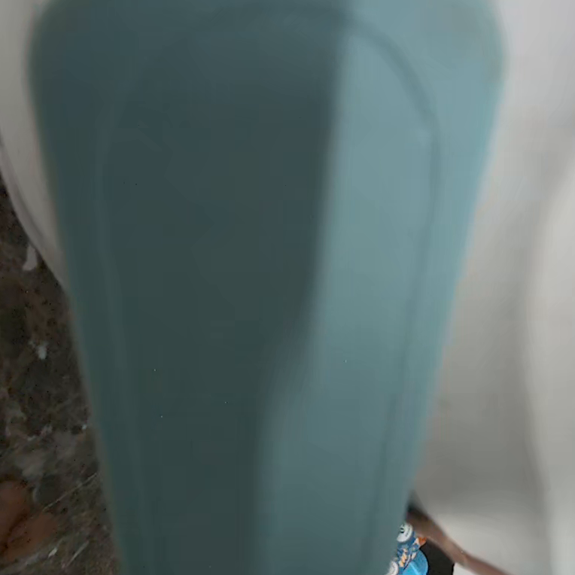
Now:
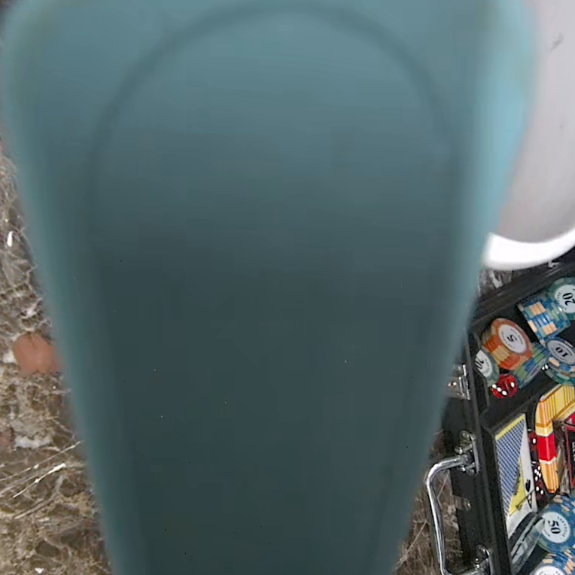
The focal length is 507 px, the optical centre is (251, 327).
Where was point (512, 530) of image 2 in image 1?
hidden
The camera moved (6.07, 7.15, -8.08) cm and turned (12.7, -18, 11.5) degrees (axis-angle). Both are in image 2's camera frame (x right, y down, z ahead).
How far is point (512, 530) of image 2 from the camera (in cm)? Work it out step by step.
In image 1: hidden, so can't triangulate
Estimated depth ≈ 43.7 cm
